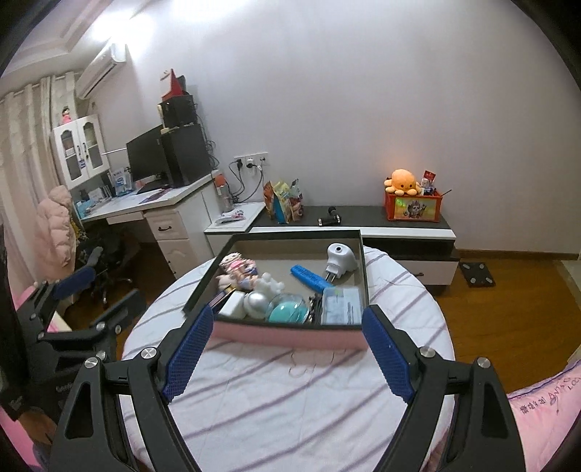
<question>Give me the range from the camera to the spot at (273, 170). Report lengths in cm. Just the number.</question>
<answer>141.3</answer>
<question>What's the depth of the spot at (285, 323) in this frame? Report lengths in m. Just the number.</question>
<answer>0.278</answer>
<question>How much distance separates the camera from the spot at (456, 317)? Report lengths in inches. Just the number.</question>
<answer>37.8</answer>
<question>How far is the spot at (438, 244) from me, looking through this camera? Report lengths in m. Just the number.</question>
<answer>1.011</answer>
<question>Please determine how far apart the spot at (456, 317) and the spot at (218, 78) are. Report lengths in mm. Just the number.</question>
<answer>2085</answer>
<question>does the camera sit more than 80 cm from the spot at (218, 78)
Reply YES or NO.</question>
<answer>YES</answer>
